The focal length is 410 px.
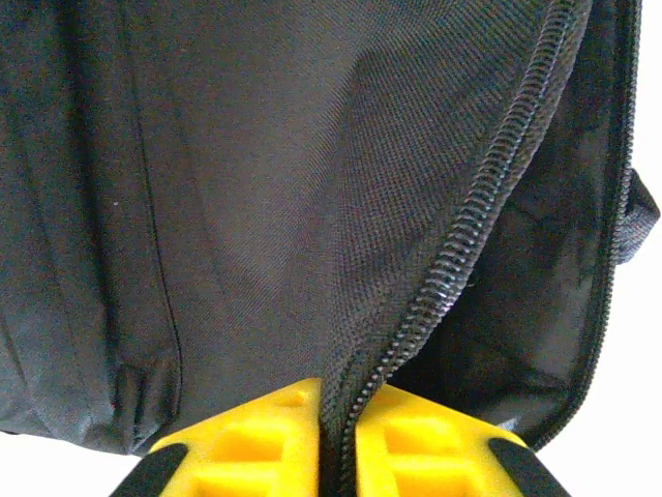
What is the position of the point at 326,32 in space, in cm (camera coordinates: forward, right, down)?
(12.9, -0.2, -6.8)

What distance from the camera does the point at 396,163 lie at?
3.72 inches

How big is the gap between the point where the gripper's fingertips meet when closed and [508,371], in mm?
58

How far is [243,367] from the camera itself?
6.81 inches

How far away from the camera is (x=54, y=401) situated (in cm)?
19.6

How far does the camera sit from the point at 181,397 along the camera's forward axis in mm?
201

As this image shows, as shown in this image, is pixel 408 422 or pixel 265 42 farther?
pixel 265 42

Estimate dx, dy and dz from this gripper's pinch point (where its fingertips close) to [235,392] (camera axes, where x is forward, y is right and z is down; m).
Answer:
(0.085, -0.044, 0.030)

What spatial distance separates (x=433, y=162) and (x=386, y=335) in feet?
0.14

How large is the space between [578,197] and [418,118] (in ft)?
0.17

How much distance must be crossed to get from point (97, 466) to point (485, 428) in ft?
1.10

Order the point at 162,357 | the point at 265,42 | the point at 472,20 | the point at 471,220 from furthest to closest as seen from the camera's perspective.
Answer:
the point at 162,357 → the point at 265,42 → the point at 472,20 → the point at 471,220

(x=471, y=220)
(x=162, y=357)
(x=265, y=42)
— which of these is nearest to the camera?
(x=471, y=220)

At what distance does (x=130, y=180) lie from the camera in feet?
0.59

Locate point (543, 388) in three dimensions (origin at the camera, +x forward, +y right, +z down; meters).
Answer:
(0.115, 0.061, 0.041)

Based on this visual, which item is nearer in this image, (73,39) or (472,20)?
(472,20)

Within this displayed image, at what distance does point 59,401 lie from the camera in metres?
0.20

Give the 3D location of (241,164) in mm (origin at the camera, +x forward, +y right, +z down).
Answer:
(160, -36, -32)

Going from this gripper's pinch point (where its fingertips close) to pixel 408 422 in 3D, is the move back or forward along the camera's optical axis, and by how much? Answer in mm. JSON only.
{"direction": "back", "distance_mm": 22}

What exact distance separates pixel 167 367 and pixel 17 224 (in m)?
0.09

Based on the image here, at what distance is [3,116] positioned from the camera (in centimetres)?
16.6

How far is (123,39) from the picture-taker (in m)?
0.17

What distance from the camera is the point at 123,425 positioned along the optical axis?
201mm

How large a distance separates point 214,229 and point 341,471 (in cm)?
12.5

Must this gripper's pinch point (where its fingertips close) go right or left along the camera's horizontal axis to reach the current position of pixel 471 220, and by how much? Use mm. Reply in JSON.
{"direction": "right", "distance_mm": 21}

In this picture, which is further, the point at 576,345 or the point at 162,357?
the point at 162,357

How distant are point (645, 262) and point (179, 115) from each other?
20.0 centimetres
